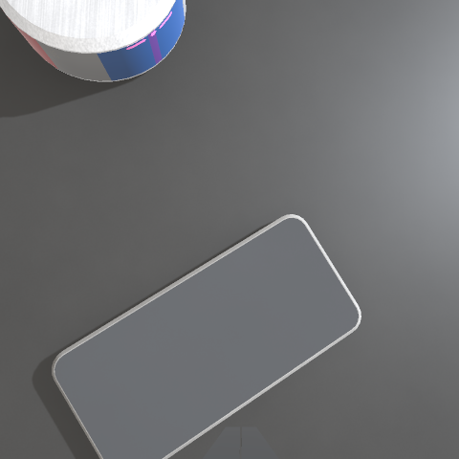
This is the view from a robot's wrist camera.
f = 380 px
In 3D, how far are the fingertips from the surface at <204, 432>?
about 2.1 inches

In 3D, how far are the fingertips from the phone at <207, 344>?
about 2.1 inches

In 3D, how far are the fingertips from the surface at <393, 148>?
about 6.4 inches

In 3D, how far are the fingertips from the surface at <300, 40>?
about 7.7 inches

